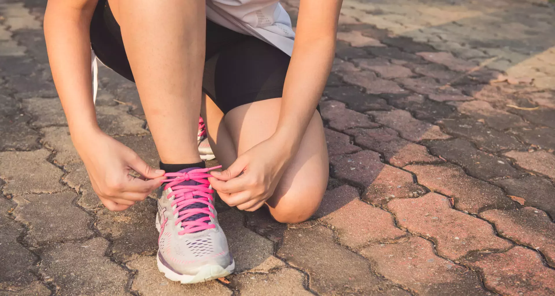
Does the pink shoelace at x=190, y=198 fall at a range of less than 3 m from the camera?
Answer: yep
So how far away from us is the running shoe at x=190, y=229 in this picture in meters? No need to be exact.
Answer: I'd say 1.1 m.
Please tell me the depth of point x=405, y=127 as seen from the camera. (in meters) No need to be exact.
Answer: Close to 1.7 m.
